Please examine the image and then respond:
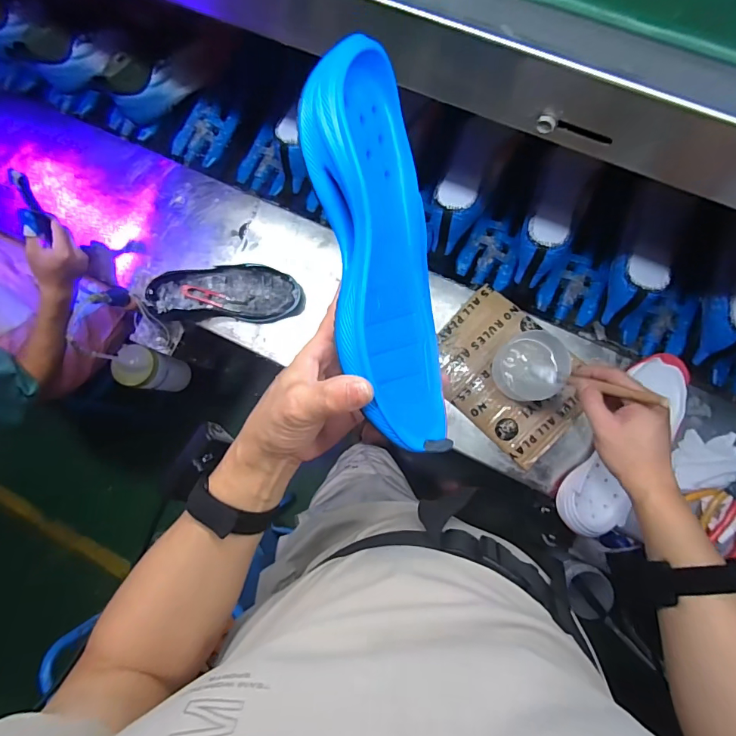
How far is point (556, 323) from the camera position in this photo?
2.312 ft

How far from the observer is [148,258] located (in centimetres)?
76.2

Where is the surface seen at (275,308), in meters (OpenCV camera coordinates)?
(-0.151, -0.097, 0.703)

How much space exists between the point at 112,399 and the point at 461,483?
111.3 centimetres

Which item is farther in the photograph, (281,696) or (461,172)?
(461,172)

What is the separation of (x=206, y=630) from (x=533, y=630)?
254mm

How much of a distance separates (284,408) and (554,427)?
0.485 m

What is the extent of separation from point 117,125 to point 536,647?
104.2 cm

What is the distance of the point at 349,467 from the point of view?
2.571 feet

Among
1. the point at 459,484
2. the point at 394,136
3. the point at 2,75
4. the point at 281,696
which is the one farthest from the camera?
the point at 459,484

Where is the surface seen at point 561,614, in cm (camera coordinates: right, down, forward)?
(16.2, 20.7, 36.1)

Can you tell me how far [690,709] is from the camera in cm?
34.3

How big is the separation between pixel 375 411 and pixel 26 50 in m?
0.975

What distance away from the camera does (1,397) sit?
76.1cm

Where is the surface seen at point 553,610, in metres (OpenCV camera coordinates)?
(0.153, 0.201, 0.355)

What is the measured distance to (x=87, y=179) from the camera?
0.776 metres

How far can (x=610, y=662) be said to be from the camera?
625mm

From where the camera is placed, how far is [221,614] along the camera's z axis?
0.361m

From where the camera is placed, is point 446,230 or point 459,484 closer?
point 446,230

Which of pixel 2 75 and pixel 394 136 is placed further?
pixel 2 75

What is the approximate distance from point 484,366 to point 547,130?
36.1 centimetres

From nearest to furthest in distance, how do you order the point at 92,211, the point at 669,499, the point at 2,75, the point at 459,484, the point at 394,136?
the point at 394,136 → the point at 669,499 → the point at 92,211 → the point at 2,75 → the point at 459,484

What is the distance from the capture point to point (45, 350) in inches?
30.08
